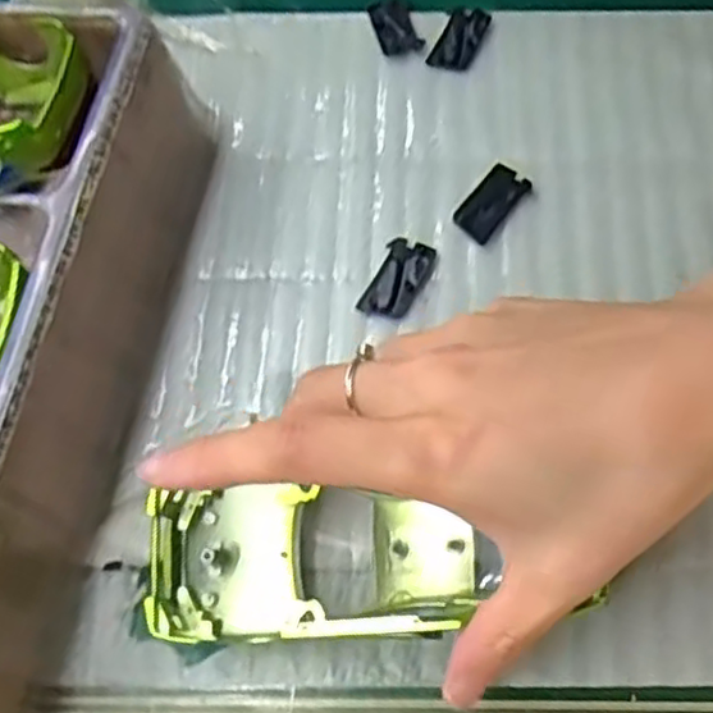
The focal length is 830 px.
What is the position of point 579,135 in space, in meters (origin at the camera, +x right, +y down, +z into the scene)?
(0.088, -0.085, 0.331)

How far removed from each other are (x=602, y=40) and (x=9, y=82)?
226 mm

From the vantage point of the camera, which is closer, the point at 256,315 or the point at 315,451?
the point at 315,451

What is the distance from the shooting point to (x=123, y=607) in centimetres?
26.3

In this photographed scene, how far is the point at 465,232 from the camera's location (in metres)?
0.312

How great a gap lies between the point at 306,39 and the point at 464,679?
275 millimetres

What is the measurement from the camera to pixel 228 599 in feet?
0.829

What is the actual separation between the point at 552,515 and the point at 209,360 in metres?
0.151

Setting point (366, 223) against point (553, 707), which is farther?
point (366, 223)

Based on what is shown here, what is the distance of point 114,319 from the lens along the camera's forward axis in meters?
0.286

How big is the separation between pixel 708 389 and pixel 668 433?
0.54 inches

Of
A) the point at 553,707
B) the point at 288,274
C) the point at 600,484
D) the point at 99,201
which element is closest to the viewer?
the point at 600,484

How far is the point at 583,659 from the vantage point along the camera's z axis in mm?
232

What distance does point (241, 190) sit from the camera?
0.340 m

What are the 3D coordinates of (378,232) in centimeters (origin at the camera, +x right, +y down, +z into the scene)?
(1.0, -4.4, 31.8)

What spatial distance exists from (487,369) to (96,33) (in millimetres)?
203

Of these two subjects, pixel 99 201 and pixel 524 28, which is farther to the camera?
pixel 524 28

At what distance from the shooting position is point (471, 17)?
36.7 cm

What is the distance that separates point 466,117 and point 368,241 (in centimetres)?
6.9

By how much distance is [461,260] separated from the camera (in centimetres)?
30.8

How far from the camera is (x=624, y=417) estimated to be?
0.615ft

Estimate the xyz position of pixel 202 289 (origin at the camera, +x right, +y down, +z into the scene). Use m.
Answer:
(-0.053, -0.022, 0.319)

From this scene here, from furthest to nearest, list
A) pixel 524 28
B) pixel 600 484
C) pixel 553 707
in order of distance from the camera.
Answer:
1. pixel 524 28
2. pixel 553 707
3. pixel 600 484
